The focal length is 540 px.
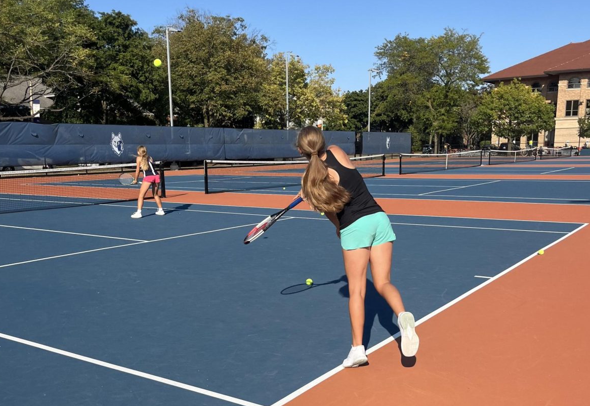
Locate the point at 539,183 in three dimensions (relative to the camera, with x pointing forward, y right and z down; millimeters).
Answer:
(20652, 9400, -751)

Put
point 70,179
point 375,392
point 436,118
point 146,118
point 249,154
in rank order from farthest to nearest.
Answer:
point 436,118 → point 146,118 → point 249,154 → point 70,179 → point 375,392

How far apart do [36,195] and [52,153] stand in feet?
29.5

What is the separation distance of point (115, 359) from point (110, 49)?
3901 cm

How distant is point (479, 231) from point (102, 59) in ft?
114

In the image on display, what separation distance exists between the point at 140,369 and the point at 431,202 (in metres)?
11.5

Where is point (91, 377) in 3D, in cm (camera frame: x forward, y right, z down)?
(376, -142, 122)

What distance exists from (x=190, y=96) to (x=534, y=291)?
38856 millimetres

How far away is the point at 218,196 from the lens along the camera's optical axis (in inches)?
651

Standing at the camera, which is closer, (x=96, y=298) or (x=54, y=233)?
(x=96, y=298)

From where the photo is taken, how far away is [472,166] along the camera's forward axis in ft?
112

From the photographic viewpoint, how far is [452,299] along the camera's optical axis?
5.43 m

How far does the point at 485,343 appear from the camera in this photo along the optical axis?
4287 millimetres

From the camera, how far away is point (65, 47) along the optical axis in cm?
3160

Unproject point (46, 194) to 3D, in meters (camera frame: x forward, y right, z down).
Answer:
(17.78, -8.20, -0.28)

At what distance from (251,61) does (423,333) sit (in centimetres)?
3989

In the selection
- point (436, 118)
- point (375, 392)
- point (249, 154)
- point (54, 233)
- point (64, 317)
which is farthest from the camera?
point (436, 118)

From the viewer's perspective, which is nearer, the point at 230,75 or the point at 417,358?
the point at 417,358

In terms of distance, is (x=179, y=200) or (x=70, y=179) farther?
(x=70, y=179)

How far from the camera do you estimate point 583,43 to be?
76.2 meters

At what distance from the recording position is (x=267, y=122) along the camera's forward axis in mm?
54983

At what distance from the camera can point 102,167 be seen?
52.5 ft

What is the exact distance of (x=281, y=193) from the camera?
686 inches
